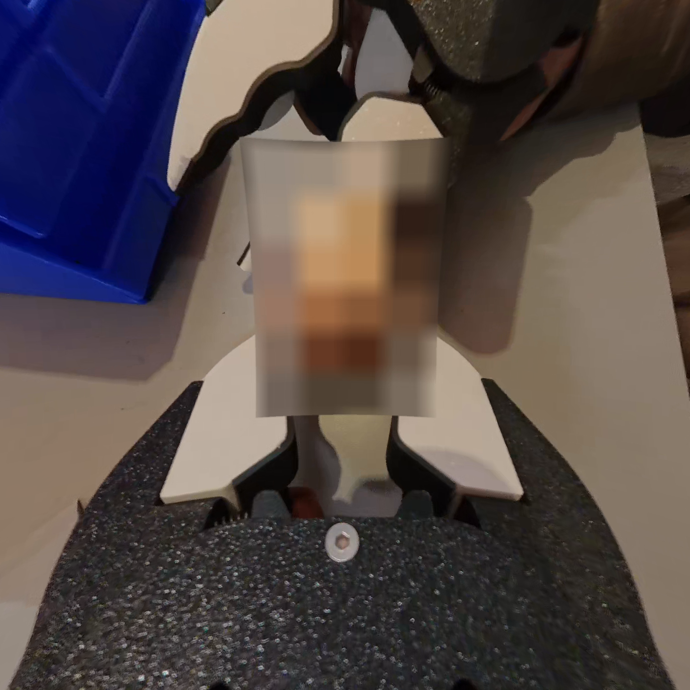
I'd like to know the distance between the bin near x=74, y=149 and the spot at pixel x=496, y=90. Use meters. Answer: About 0.155 m, straight-line.
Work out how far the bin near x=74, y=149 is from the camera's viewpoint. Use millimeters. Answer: The camera is 113 mm from the bin near x=74, y=149.
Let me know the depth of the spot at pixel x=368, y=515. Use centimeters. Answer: Roughly 14.2 cm.
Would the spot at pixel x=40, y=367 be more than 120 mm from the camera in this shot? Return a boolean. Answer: true
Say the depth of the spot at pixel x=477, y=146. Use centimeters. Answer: Roughly 9.8 cm from the viewpoint.
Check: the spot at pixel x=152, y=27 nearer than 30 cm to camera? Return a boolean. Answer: true
